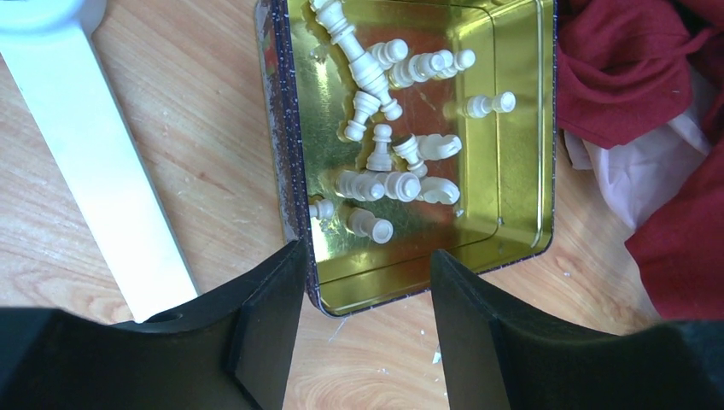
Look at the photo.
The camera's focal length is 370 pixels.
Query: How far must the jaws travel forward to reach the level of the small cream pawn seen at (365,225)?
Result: Approximately 0.05 m.
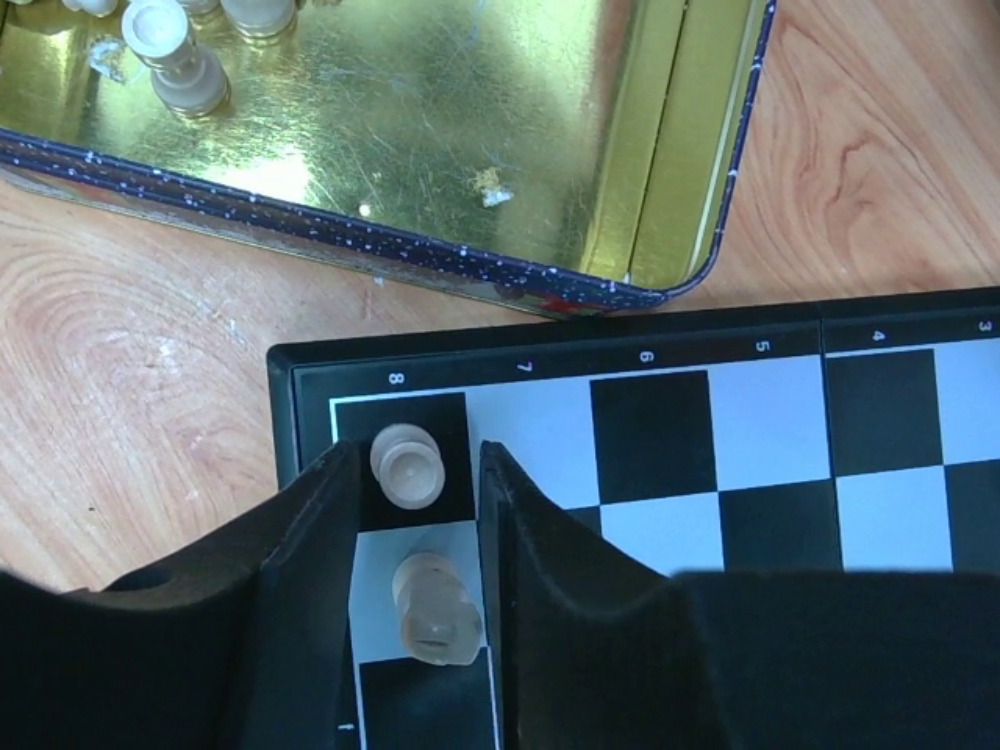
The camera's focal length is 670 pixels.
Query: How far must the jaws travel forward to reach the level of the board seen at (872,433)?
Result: Approximately 0.02 m.
